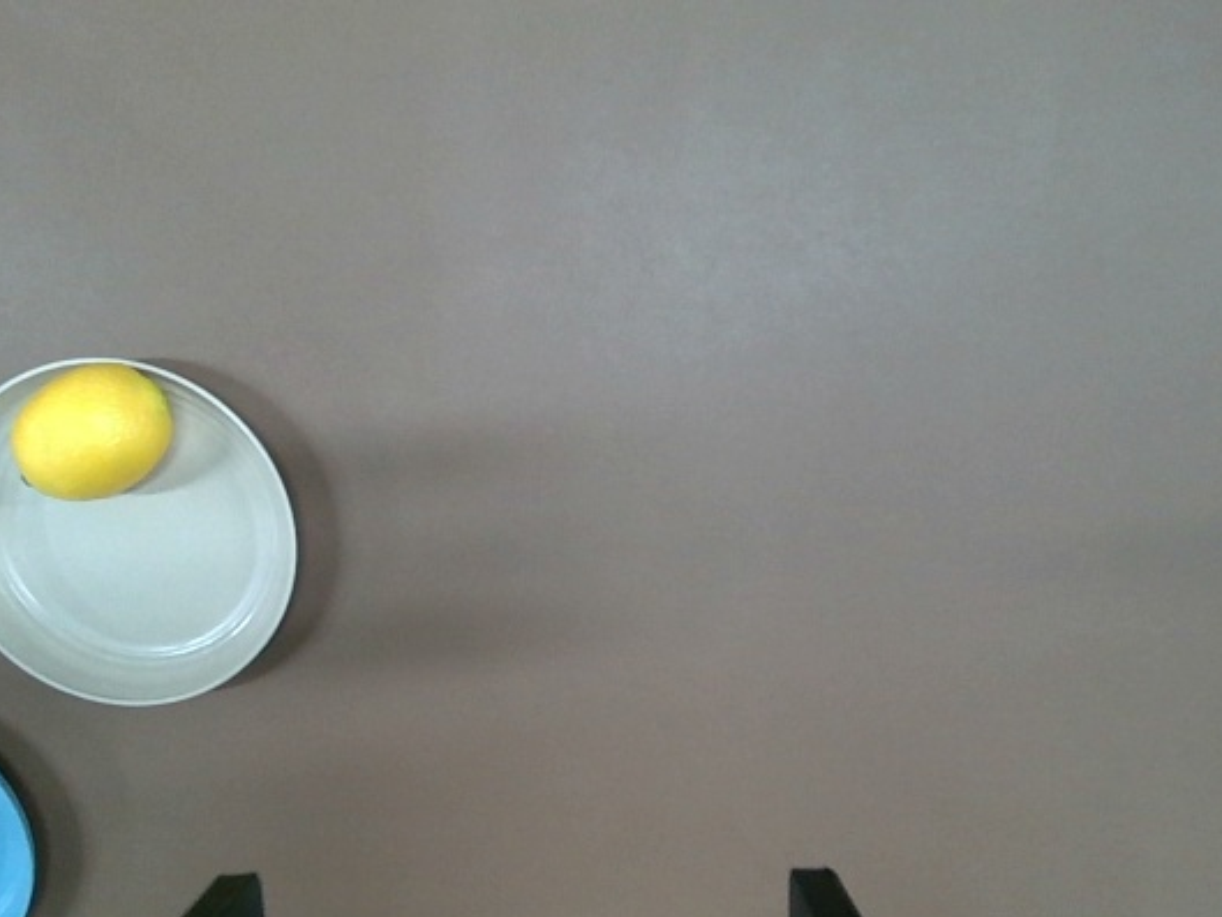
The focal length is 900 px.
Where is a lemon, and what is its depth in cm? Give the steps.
Position in the image: (91, 433)
Edge pixels: (20, 468), (164, 396)
Apparent size = sqrt((164 - 20)**2 + (468 - 396)**2) = 161 px
Real size ~ 7.8 cm
Distance = focal length * real size / apparent size = 900 * 7.8 / 161 = 43.6 cm
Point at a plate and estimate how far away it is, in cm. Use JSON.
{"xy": [144, 594], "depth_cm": 52.1}
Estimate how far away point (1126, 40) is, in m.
0.465
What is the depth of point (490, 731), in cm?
55.7
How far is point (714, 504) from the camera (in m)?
0.523
